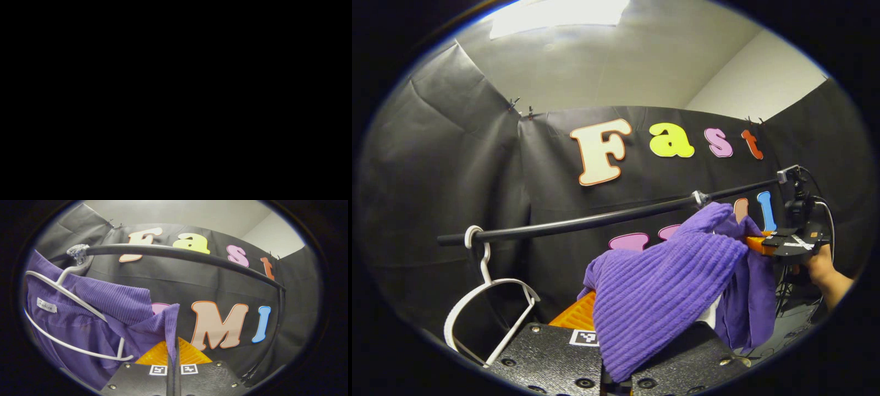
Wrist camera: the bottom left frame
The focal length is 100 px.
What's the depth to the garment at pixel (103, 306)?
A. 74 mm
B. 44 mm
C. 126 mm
C. 126 mm
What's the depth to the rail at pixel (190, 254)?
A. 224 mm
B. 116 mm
B. 116 mm
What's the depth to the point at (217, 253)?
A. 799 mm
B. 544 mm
B. 544 mm
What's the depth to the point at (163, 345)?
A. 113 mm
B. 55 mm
A. 113 mm
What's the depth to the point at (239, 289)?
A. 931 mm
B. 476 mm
B. 476 mm
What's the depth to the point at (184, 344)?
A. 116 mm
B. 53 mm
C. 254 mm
A. 116 mm
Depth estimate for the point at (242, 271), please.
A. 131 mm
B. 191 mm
A. 131 mm
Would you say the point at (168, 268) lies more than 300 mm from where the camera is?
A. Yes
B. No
A. Yes
